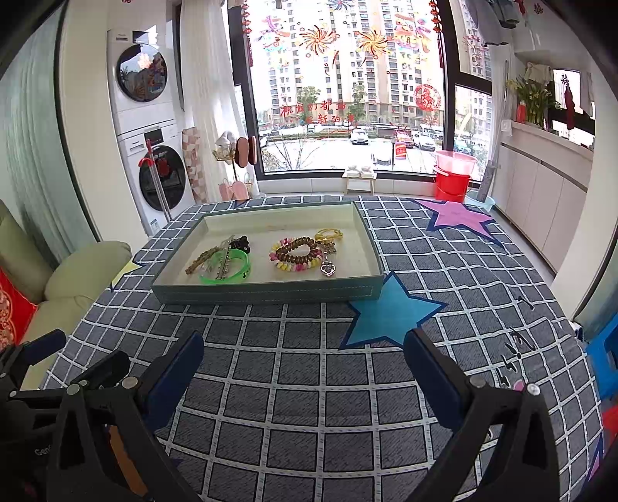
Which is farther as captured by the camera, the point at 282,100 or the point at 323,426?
the point at 282,100

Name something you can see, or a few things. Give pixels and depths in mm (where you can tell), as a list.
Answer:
- yellow cord [328,234]
- counter [309,386]: 186 mm
- blue star [390,313]: 244 mm
- pink star [460,216]: 413 mm
- silver hair clip [224,263]: 327 mm
- pastel bead bracelet [286,263]

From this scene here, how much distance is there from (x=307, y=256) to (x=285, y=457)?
9.47 inches

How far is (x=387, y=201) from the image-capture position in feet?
1.568

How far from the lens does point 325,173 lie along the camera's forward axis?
199.7 cm

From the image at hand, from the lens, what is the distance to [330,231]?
39.2 cm

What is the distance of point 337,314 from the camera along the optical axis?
252 mm

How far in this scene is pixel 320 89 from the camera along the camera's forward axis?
5.236 ft

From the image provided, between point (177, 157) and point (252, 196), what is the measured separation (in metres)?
0.767

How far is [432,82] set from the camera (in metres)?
1.331

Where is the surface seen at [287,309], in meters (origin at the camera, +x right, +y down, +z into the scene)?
(-0.017, 0.051, 0.264)

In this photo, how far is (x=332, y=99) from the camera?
163.4 centimetres

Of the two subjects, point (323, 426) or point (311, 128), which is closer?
point (323, 426)

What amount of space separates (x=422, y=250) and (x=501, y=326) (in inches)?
6.69

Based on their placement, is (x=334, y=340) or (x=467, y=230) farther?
(x=467, y=230)

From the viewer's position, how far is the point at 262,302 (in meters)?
0.268

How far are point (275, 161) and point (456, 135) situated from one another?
66.83 inches

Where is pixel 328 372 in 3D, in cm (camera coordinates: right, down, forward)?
(2.3, 9.7, 19.7)
